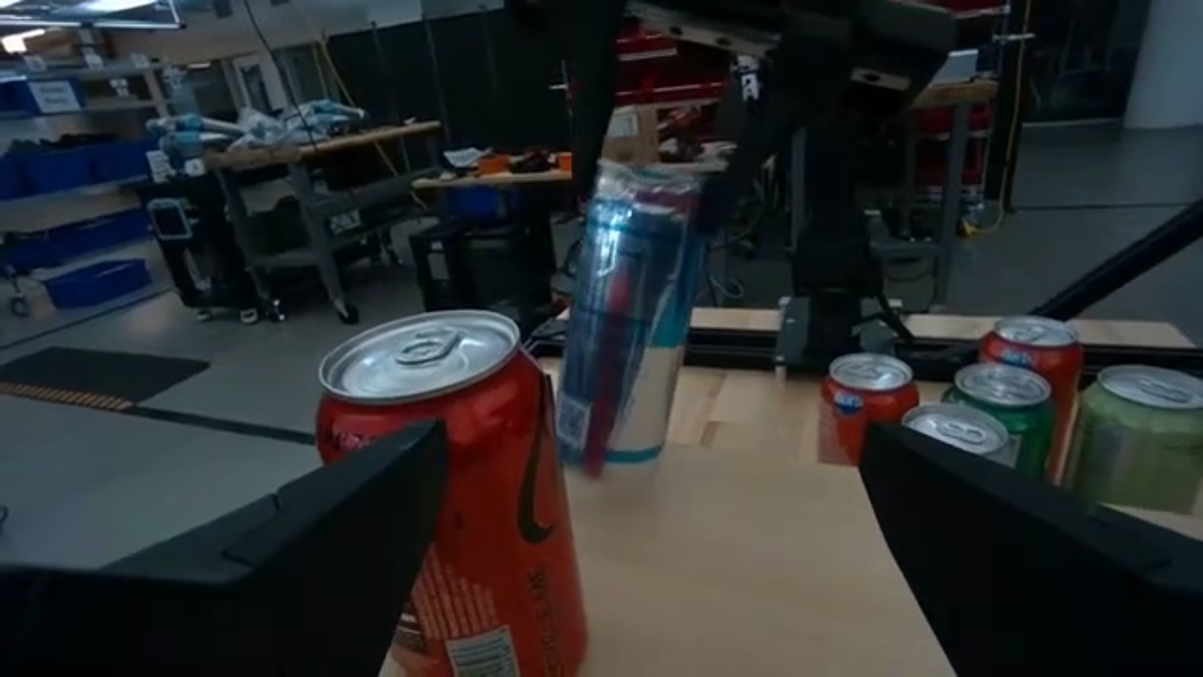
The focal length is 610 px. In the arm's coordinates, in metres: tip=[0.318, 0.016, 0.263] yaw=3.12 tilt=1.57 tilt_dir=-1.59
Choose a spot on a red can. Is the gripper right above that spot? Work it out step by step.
Red can: at (437, 365)
Spot straight below the gripper: below the image
Error right in the image ~ -0.054 m
Error up in the image ~ 0.051 m
Image right, in the arm's axes = (cos(yaw), sin(yaw)) = (cos(3.12), sin(3.12)) = (-1.000, 0.022)
Image up, in the arm's axes = (-sin(yaw), cos(yaw)) = (-0.022, -1.000)
Move = error right * image right + error up * image up = -0.054 * (-1.000, 0.022) + 0.051 * (-0.022, -1.000) = (0.053, -0.052) m
New position = tip + move = (0.318, 0.016) + (0.053, -0.052) = (0.371, -0.036) m
Distance to move = sqrt(0.053**2 + (-0.052)**2) = 0.074 m
Lined up (within 0.02 m)? 0.074 >= 0.02, so no
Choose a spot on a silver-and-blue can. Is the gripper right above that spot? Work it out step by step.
Silver-and-blue can: at (641, 252)
Spot straight below the gripper: below the image
Error right in the image ~ 0.004 m
Error up in the image ~ 0.140 m
Image right, in the arm's axes = (cos(yaw), sin(yaw)) = (cos(3.12), sin(3.12)) = (-1.000, 0.022)
Image up, in the arm's axes = (-sin(yaw), cos(yaw)) = (-0.022, -1.000)
Move = error right * image right + error up * image up = 0.004 * (-1.000, 0.022) + 0.140 * (-0.022, -1.000) = (-0.007, -0.140) m
New position = tip + move = (0.318, 0.016) + (-0.007, -0.140) = (0.311, -0.124) m
Distance to move = sqrt((-0.007)**2 + (-0.140)**2) = 0.140 m
Lined up (within 0.02 m)? 0.140 >= 0.02, so no
